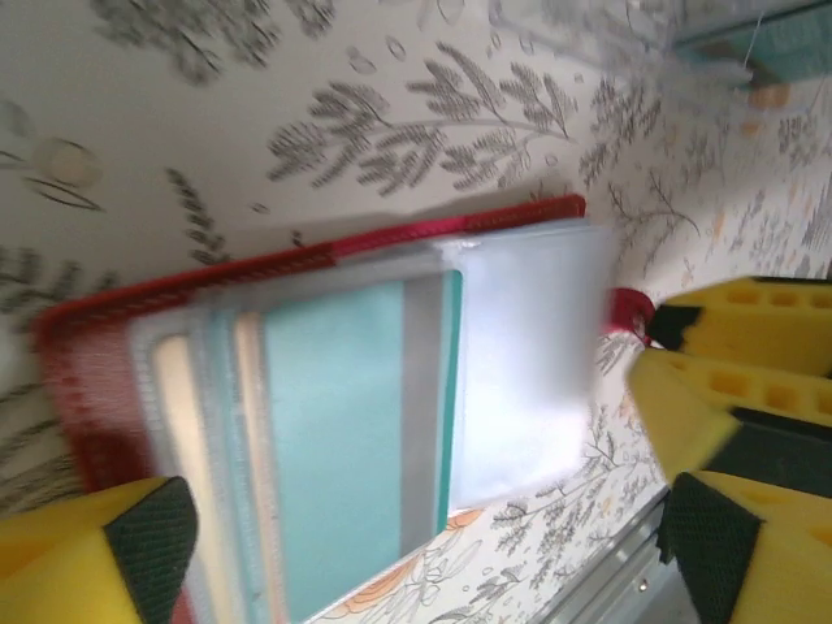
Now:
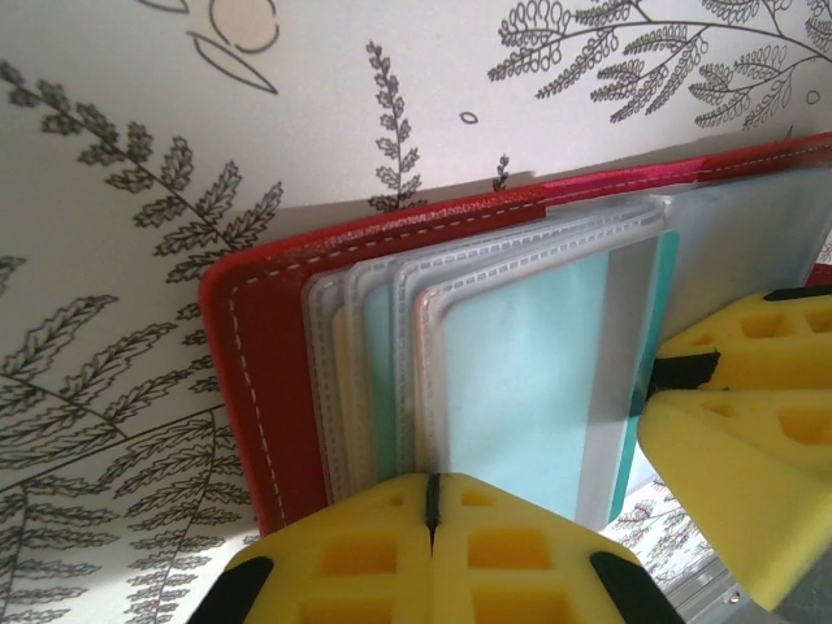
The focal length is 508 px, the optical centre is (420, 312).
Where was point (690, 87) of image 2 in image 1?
[442, 165]
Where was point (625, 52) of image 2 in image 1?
[378, 148]
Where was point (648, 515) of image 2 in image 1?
[523, 512]
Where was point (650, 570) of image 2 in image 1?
[546, 566]
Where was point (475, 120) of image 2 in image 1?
[265, 209]
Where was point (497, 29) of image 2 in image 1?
[267, 147]
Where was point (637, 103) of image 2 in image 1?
[399, 181]
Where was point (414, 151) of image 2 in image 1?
[220, 237]
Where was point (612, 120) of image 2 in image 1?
[382, 195]
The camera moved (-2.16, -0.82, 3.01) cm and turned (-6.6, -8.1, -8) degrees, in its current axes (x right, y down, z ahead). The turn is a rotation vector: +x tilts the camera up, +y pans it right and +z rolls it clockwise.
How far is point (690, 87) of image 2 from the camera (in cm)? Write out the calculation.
Same point in image 1: (442, 165)
Lens distortion: small
With the camera's turn undone = (442, 165) rotated by (6.6, 8.1, 8) degrees = (543, 106)
Shift in x = 543 − 690 = -147 px
Pixels from centre = 543 − 420 = 123 px
Depth = (focal length × move right − pixels from centre × move ahead) / shift = (508 × (-2.16) − 123 × 3.01) / (-147) = (-1097.28 − 370.23) / (-147) = -1467.51 / (-147) = 10.0 cm
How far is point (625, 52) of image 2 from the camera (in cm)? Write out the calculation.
Same point in image 1: (378, 148)
Lens distortion: small
With the camera's turn undone = (378, 148) rotated by (6.6, 8.1, 8) degrees = (478, 81)
Shift in x = 478 − 625 = -147 px
Pixels from centre = 478 − 420 = 58 px
Depth = (focal length × move right − pixels from centre × move ahead) / shift = (508 × (-2.16) − 58 × 3.01) / (-147) = (-1097.28 − 174.58) / (-147) = -1271.86 / (-147) = 8.7 cm
